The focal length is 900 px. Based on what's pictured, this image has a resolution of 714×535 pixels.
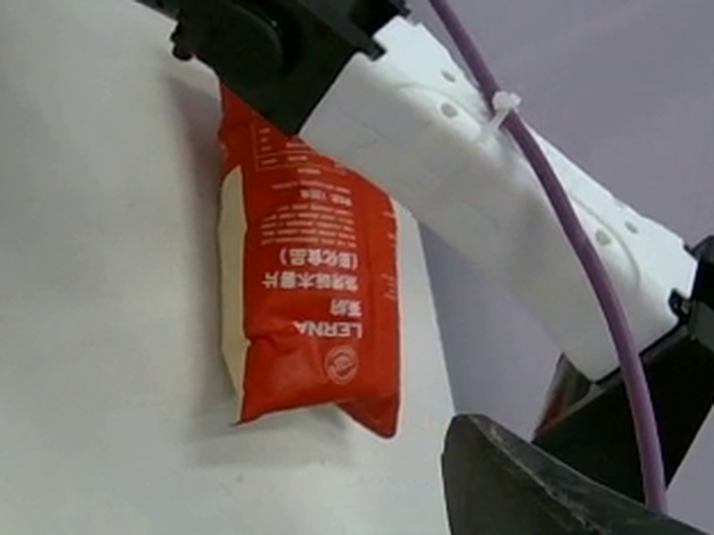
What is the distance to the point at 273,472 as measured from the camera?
64.7 cm

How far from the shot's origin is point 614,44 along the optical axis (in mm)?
893

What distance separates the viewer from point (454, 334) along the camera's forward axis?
3.142ft

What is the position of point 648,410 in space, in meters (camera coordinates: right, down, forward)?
(0.119, 0.060, 0.389)

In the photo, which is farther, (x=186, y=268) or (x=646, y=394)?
(x=186, y=268)

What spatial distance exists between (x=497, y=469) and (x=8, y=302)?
1.400 ft

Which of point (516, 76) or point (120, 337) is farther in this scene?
point (516, 76)

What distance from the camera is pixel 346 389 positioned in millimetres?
614

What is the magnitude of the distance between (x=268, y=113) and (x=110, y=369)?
22.0 cm

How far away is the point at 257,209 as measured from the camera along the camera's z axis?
619 mm

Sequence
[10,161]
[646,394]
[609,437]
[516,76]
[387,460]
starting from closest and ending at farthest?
1. [646,394]
2. [609,437]
3. [10,161]
4. [387,460]
5. [516,76]

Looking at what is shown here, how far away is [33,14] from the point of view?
55.9 centimetres

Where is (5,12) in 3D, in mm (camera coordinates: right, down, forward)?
(-217, -158, 541)

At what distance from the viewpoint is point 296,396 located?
0.590m

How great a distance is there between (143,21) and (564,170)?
361mm

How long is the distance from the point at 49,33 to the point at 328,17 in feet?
0.872

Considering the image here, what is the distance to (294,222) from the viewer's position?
612 mm

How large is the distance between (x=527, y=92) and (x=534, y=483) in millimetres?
859

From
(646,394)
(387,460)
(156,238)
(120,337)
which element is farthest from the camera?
(387,460)

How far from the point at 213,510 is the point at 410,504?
0.832 feet

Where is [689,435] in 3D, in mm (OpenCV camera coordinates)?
(141, 73, 402)

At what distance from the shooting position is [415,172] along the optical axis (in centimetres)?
41.0

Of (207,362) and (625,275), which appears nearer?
(625,275)
